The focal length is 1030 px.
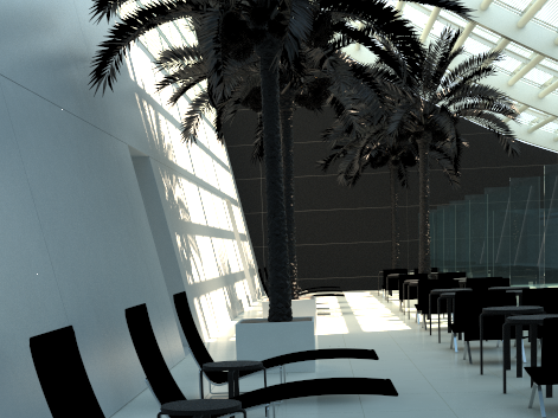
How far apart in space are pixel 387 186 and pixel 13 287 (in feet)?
101

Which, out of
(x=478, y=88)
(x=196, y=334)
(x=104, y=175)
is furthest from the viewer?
(x=478, y=88)

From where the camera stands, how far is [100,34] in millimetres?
15985

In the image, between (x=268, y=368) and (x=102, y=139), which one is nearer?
(x=268, y=368)

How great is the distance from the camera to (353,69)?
19.1 meters

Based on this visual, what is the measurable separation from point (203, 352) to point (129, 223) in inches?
140

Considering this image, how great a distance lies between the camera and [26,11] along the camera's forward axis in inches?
448

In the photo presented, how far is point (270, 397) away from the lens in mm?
7860

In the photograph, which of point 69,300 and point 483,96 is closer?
point 69,300

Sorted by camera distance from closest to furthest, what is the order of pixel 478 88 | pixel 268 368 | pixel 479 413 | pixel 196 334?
pixel 479 413, pixel 268 368, pixel 196 334, pixel 478 88

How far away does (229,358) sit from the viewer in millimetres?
15152

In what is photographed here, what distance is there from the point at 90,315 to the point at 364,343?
728 cm

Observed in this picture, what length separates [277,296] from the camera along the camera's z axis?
44.4ft

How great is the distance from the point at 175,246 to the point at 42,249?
869 centimetres

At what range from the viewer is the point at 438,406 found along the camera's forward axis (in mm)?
9765

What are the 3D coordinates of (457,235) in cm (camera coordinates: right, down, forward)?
(460, 70, 2707)

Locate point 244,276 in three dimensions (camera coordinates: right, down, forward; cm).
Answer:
(-103, 202, 3101)

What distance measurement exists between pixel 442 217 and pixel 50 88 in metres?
19.9

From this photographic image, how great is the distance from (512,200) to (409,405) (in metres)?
9.35

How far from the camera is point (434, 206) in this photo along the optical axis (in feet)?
125

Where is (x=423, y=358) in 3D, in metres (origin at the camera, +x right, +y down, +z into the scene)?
(1.99, 2.04, 14.15)

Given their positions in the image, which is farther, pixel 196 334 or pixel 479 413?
pixel 196 334

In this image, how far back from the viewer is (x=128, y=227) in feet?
45.1
